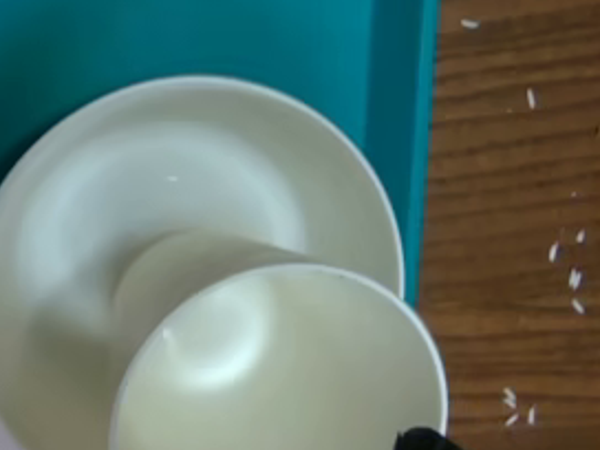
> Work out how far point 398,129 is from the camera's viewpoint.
0.240 metres.
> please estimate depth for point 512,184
0.274 metres.
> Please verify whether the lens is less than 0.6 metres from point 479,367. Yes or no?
Yes.
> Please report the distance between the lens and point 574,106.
0.277 metres.
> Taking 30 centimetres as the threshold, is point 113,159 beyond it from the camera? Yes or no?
No.
